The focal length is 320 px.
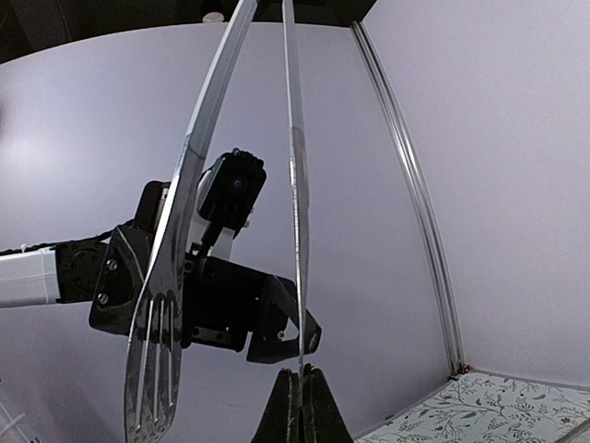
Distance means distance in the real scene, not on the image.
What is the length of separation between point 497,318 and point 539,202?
259mm

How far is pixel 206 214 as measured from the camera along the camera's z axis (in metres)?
0.21

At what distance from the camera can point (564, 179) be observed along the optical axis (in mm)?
377

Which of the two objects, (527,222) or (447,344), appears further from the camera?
(447,344)

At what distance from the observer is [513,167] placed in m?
0.47

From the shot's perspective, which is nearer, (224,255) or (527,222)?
(224,255)

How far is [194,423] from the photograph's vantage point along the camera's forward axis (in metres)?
0.48

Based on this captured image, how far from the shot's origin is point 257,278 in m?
0.23

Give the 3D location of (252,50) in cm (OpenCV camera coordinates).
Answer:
(-9.7, -38.9, 64.8)

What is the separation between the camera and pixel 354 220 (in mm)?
648

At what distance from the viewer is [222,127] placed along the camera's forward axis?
0.59 metres

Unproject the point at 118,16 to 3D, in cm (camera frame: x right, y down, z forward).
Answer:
(-146.1, -168.4, 194.5)

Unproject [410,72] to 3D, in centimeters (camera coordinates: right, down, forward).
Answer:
(26.9, -34.5, 64.8)

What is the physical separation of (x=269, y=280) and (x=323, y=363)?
424 mm

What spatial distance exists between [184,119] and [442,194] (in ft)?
1.86

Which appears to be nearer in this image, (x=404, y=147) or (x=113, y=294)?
(x=113, y=294)

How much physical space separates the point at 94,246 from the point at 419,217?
65.6 centimetres

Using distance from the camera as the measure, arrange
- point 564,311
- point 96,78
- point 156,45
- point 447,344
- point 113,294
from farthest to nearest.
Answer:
point 447,344
point 156,45
point 96,78
point 564,311
point 113,294

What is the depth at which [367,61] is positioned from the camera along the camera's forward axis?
0.73 m

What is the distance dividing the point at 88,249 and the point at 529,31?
678 mm

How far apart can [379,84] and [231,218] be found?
0.66 metres

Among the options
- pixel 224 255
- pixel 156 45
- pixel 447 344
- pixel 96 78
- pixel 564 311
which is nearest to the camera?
pixel 224 255

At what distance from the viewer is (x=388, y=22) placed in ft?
2.18
